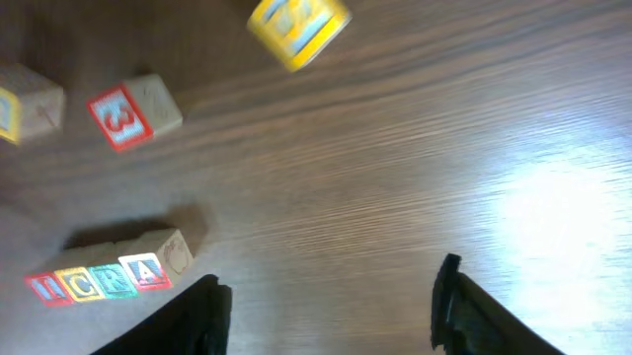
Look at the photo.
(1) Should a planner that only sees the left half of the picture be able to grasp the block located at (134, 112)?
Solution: yes
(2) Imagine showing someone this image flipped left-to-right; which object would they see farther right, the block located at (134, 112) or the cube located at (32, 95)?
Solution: the cube
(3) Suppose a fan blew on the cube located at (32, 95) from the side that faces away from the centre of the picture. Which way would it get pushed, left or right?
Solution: right
